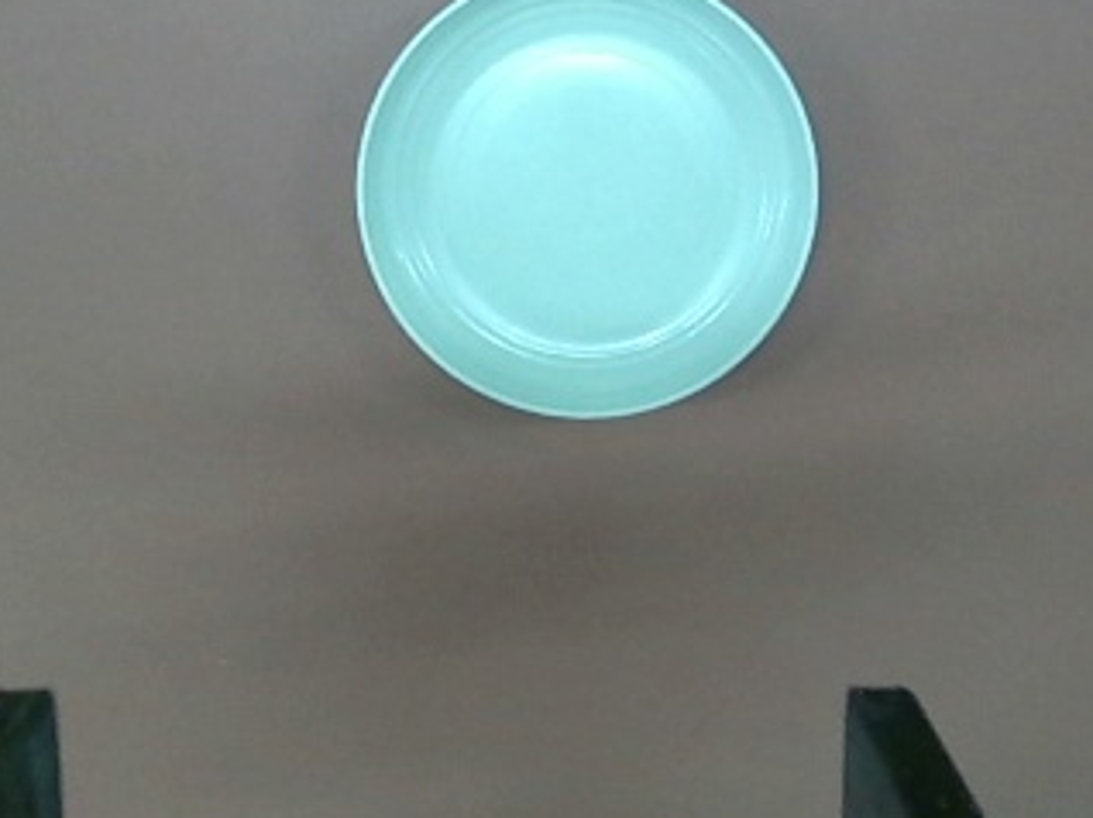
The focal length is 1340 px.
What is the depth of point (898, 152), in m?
0.59
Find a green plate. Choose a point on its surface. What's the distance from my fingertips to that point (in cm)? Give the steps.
Where the fingertips would meet: at (456, 718), depth ≈ 16.4 cm
Green plate: at (586, 146), depth ≈ 58.7 cm
Forward = object depth − fingertip depth = 58.7 − 16.4 = 42.3 cm
Right of the fingertips ≈ 3.1 cm
Down from the fingertips ≈ -9.2 cm
Distance = √(forward² + right² + down²) = √(42.3² + 3.1² + (-9.2)²) = 43.4 cm
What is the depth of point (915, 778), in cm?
12.7
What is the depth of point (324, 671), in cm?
62.5
